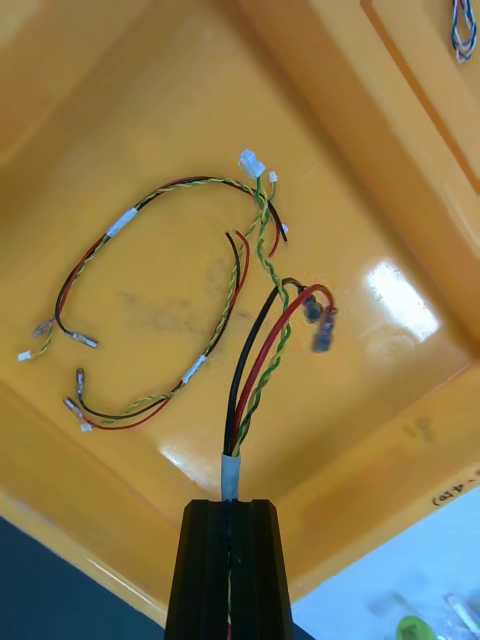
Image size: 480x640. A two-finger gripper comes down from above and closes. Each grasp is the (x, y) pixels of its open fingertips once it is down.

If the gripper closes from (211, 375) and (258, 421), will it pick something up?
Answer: Yes

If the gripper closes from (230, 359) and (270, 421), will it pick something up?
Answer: Yes

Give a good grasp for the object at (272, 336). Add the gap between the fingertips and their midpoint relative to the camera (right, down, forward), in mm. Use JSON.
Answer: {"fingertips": [[212, 426], [373, 339]], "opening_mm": 79, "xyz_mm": [25, 28, 171]}

